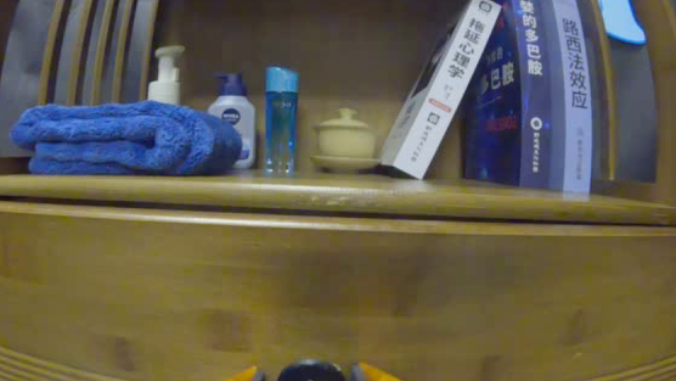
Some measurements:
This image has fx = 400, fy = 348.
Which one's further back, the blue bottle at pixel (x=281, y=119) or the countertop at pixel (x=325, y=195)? blue bottle
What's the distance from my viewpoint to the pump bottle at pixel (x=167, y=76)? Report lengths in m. 0.466
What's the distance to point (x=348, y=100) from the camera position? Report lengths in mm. 557
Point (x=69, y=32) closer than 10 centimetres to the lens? no
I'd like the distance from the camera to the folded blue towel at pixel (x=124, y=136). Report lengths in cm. 25.3
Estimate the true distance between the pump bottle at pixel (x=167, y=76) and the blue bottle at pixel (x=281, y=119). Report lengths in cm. 17.1
